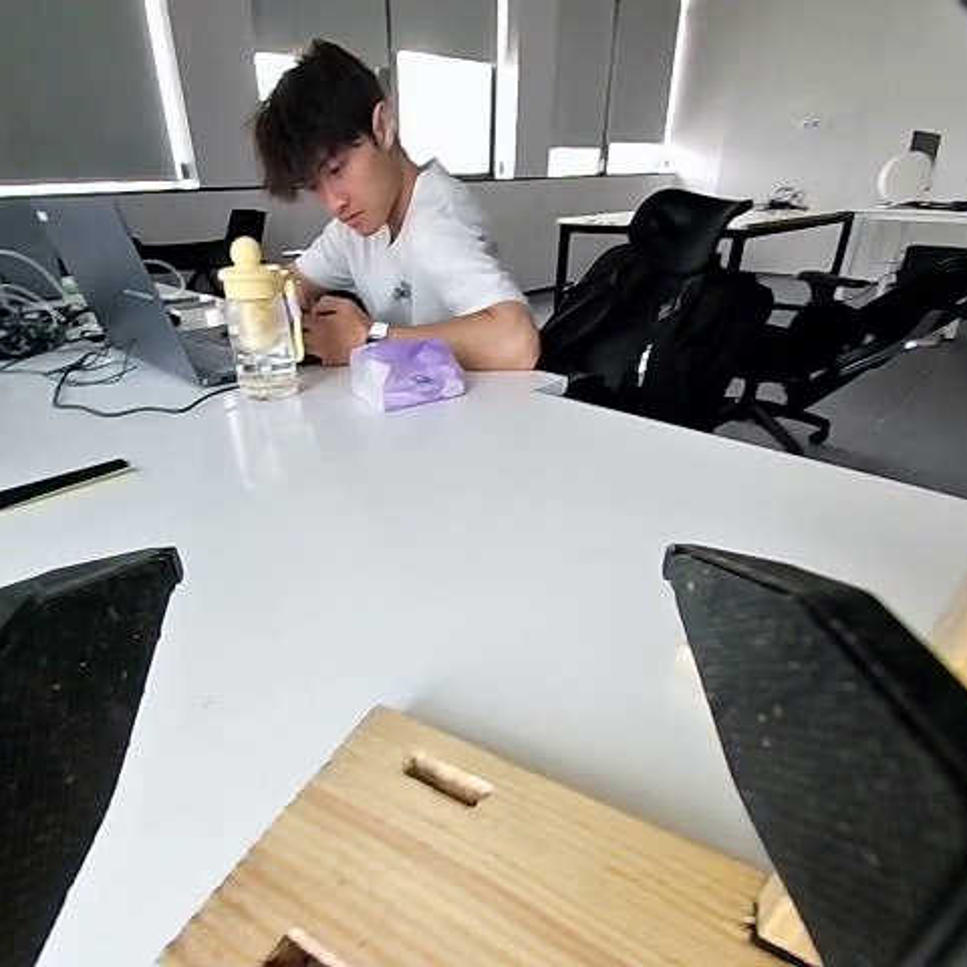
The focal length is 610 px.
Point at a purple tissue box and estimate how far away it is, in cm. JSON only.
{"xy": [395, 373], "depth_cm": 72.8}
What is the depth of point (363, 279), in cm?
110.6
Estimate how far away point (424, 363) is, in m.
0.74
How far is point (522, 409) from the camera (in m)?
0.74
